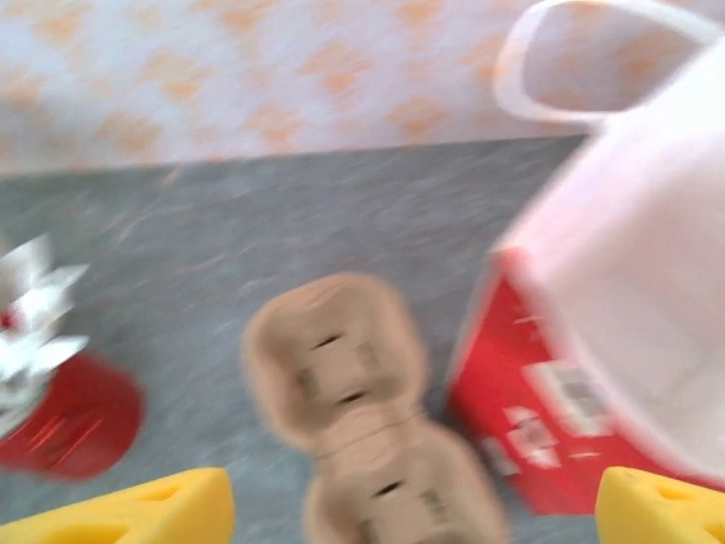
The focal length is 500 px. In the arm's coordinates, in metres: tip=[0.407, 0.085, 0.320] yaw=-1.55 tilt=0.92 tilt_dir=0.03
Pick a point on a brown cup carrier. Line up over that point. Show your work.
Brown cup carrier: pixel (406, 530)
Where the gripper would land: (419, 534)
Error right in the picture ≈ -0.008 m
Error up in the picture ≈ 0.002 m
Picture right, in the arm's axes = (cos(yaw), sin(yaw)) = (cos(-1.55), sin(-1.55)) = (0.021, -1.000)
Picture up, in the arm's axes = (-sin(yaw), cos(yaw)) = (1.000, 0.021)
Move = error right * picture right + error up * picture up = -0.008 * (0.021, -1.000) + 0.002 * (1.000, 0.021) = (0.002, 0.008) m
Target = tip + move = (0.407, 0.085) + (0.002, 0.008) = (0.409, 0.093) m
Distance to move = sqrt(0.002^2 + 0.008^2) = 0.008 m
Lined up to begin with (within 0.02 m)? 0.008 < 0.02, so yes
